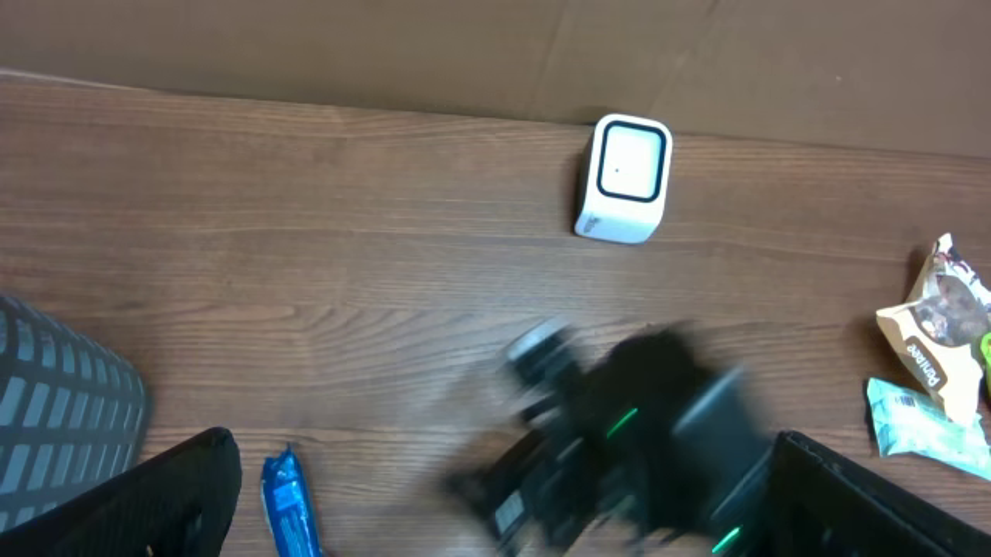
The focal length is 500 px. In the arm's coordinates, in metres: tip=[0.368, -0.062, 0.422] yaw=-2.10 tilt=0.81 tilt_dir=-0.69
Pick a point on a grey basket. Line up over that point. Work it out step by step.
Grey basket: pixel (73, 395)
Going straight down, the gripper lands at: (423, 458)
Error right in the picture ≈ -0.239 m
Error up in the picture ≈ 0.038 m
Picture right, in the arm's axes = (cos(yaw), sin(yaw)) = (cos(-2.10), sin(-2.10)) = (-0.505, -0.863)
Picture up, in the arm's axes = (-sin(yaw), cos(yaw)) = (0.863, -0.505)
Move = error right × picture right + error up × picture up = -0.239 × (-0.505, -0.863) + 0.038 × (0.863, -0.505) = (0.153, 0.187) m
New position = tip + move = (0.368, -0.062) + (0.153, 0.187) = (0.521, 0.125) m
Length of the move = √(0.153² + 0.187²) = 0.242 m
Lined up before moving (within 0.02 m)? 0.242 ≥ 0.02, so no
